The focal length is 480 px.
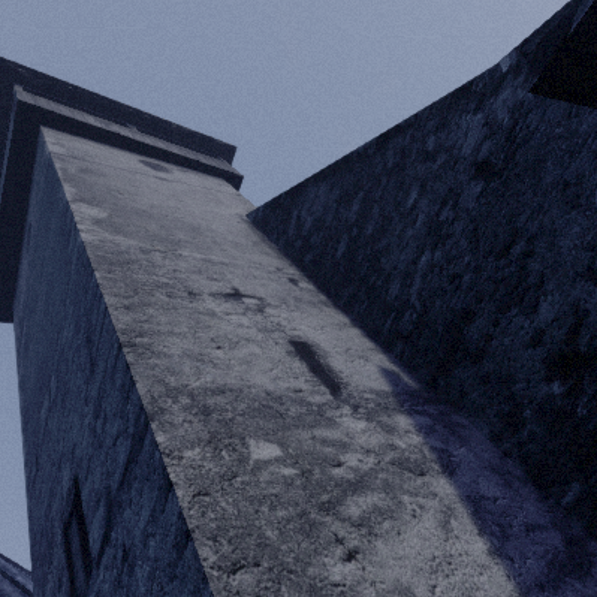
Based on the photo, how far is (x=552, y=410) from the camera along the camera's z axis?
310cm

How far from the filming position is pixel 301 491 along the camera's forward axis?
2.36 meters

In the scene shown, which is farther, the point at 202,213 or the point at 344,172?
the point at 202,213

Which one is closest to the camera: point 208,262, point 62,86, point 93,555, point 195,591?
point 195,591

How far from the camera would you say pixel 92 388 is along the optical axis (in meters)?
3.61

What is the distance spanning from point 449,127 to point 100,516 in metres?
4.02

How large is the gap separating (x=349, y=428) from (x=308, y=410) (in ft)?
0.94

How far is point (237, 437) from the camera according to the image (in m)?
2.60

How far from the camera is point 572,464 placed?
9.64ft

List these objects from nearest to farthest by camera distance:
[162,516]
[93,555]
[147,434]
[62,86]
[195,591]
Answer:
[195,591]
[162,516]
[147,434]
[93,555]
[62,86]

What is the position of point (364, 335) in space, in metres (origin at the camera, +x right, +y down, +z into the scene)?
(0.66, 0.38, 4.65)

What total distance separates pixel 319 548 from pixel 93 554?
184cm

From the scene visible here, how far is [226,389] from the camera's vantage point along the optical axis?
300cm

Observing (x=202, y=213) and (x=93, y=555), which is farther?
(x=202, y=213)

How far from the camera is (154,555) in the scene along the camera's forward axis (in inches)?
88.5

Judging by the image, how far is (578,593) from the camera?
227 centimetres

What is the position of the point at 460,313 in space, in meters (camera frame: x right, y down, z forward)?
(1.36, 0.13, 3.88)

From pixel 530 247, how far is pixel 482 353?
890 mm

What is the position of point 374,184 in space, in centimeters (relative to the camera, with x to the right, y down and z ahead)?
(81, -117, 501)

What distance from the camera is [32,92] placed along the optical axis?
30.1ft

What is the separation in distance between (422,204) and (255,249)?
7.88ft

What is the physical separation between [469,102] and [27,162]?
7.23 metres

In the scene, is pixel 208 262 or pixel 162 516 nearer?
pixel 162 516
